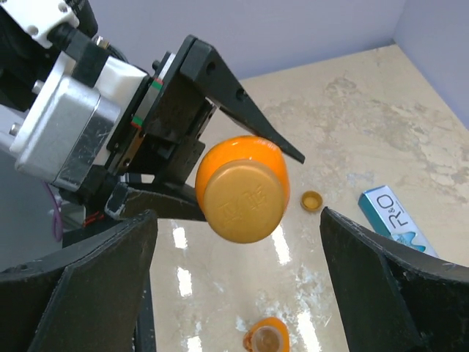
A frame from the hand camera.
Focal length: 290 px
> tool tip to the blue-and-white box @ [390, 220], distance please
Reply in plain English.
Approximately 425 mm.
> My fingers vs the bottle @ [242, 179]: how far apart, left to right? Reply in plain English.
Something like 2 mm right.
